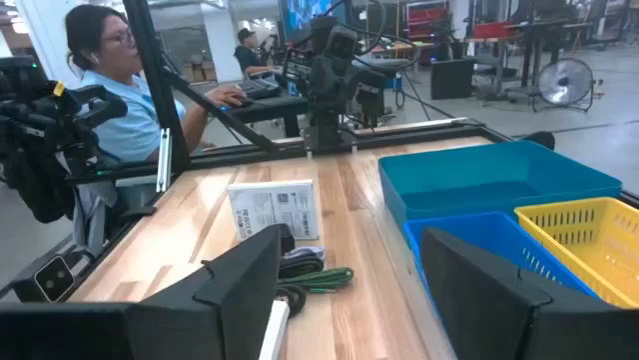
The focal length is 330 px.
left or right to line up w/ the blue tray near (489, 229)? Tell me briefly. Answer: Confirmed: right.
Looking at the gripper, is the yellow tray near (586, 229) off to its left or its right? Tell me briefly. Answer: Hmm, right.
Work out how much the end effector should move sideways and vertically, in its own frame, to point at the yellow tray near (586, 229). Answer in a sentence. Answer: Go 29.1 centimetres right and 12.3 centimetres down.
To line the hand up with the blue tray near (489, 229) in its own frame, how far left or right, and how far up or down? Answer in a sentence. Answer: It's 17.6 centimetres right and 12.0 centimetres down in the gripper's frame.
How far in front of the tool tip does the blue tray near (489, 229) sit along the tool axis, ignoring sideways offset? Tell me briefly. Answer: Still 22.3 centimetres.
